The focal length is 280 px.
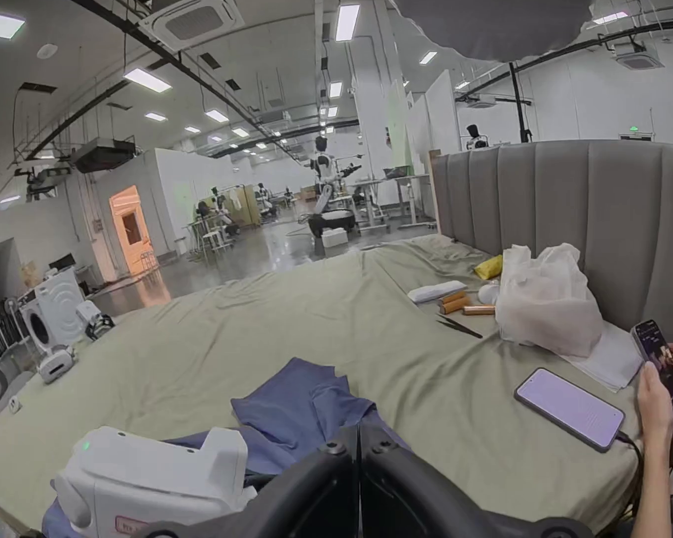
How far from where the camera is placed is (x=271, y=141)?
7.135m

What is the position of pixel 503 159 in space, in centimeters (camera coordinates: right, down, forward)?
(44.4, -31.5, 65.2)

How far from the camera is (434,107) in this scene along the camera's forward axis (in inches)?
112.59

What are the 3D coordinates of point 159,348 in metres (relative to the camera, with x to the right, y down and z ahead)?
(-0.538, 0.219, 0.722)

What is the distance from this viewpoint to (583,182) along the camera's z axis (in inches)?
15.67

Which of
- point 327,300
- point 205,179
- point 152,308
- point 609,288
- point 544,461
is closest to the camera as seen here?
point 544,461

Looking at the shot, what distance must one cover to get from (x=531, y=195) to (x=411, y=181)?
367.0 centimetres

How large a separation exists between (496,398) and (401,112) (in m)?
4.176

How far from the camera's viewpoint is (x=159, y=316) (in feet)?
3.330

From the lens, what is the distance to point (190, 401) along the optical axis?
46.7 centimetres

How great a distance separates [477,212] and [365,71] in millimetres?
6209

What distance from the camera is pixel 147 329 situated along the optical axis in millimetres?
904

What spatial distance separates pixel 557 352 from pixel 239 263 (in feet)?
14.256

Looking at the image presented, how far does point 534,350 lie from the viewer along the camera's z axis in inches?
15.55

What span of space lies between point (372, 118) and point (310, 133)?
7.180 ft

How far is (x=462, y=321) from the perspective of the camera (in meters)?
0.536

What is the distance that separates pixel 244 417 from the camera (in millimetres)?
402

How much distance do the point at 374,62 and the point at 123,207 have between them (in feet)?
22.737

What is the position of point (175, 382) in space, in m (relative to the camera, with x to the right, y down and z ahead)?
(-0.371, 0.243, 0.539)

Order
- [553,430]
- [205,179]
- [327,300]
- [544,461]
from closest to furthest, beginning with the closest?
[544,461] → [553,430] → [327,300] → [205,179]

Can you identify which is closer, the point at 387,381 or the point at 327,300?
the point at 387,381

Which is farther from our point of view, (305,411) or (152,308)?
(152,308)

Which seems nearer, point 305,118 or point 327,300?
point 327,300
